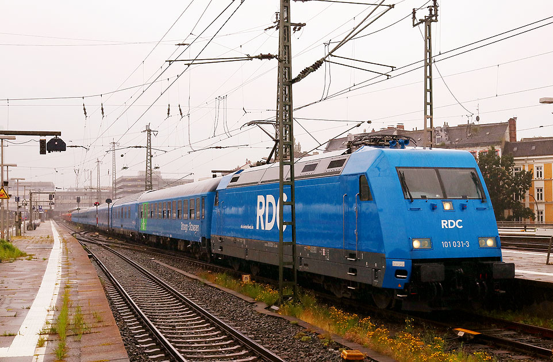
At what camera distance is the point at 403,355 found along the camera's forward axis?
26.8ft

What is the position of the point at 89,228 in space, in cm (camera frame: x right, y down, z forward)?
(-2497, 640, 7544)

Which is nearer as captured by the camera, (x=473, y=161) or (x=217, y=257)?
(x=473, y=161)

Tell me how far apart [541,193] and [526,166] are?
11.8 ft

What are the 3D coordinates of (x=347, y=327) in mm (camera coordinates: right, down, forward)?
(1293, 2665, 10297)

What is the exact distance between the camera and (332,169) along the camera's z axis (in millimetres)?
12695

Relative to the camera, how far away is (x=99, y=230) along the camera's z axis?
217 ft

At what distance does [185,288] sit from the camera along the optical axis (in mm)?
16828

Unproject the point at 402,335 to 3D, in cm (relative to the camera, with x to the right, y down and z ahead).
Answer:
(214, 263, 965)

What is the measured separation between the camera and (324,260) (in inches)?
506

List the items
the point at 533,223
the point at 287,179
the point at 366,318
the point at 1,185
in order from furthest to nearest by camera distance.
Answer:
1. the point at 533,223
2. the point at 1,185
3. the point at 287,179
4. the point at 366,318

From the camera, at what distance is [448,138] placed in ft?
243

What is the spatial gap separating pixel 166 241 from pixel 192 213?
7926mm

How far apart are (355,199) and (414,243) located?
1.65m

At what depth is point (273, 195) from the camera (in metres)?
15.9

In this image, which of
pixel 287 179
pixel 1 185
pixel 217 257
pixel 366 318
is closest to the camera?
pixel 366 318

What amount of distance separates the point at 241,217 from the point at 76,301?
6.47 metres

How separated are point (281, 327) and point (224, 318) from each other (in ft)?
5.46

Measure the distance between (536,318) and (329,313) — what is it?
401cm

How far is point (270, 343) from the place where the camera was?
960 centimetres

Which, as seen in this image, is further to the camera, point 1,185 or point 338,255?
point 1,185

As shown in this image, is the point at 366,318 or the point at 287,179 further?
the point at 287,179

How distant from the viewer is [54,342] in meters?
9.36
